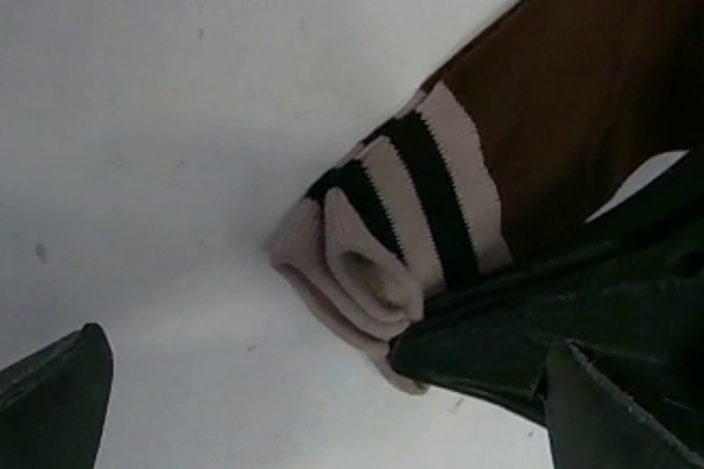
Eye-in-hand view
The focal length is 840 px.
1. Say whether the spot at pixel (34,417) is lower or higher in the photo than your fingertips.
lower
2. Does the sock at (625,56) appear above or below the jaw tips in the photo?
above
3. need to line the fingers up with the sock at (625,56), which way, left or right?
right
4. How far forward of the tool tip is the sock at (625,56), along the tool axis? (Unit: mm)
125 mm
